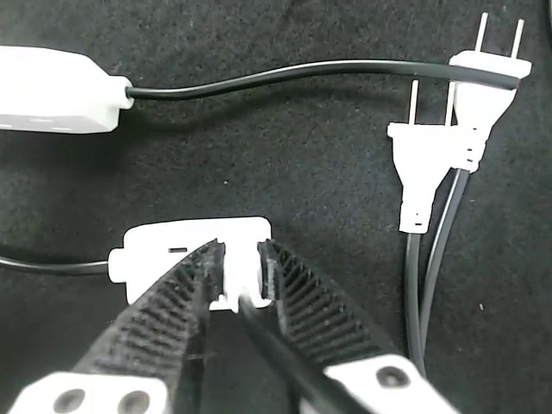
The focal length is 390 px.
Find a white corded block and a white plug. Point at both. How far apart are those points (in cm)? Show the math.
White corded block: pixel (54, 90), depth ≈ 11.5 cm
White plug: pixel (479, 103), depth ≈ 12.8 cm
Difference in the image plane ≈ 13.1 cm
Depth difference = 12.8 - 11.5 = 1.3 cm
Total distance = sqrt(difference in the image plane^2 + depth difference^2) = sqrt(13.1^2 + 1.3^2) = 13.2 cm
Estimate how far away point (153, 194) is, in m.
0.145
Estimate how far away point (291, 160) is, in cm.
14.2
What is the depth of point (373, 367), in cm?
8.1
